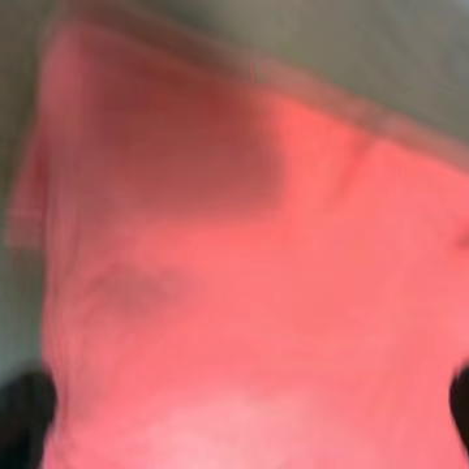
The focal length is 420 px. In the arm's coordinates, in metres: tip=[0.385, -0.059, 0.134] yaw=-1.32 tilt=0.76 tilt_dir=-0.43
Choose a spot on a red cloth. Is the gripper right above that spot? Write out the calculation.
Red cloth: at (289, 262)
Going straight down, the gripper lands at: (107, 325)
Offset right in the picture ≈ 0.113 m
Offset up in the picture ≈ 0.036 m
Picture right, in the arm's axes = (cos(yaw), sin(yaw)) = (cos(-1.32), sin(-1.32)) = (0.248, -0.969)
Picture up, in the arm's axes = (-sin(yaw), cos(yaw)) = (0.969, 0.248)
Move = offset right × picture right + offset up × picture up = 0.113 × (0.248, -0.969) + 0.036 × (0.969, 0.248) = (0.063, -0.101) m
Goal = tip + move = (0.385, -0.059) + (0.063, -0.101) = (0.448, -0.160) m
Distance to move = √(0.063² + (-0.101)²) = 0.119 m
Lined up (within 0.02 m)? 0.119 ≥ 0.02, so no
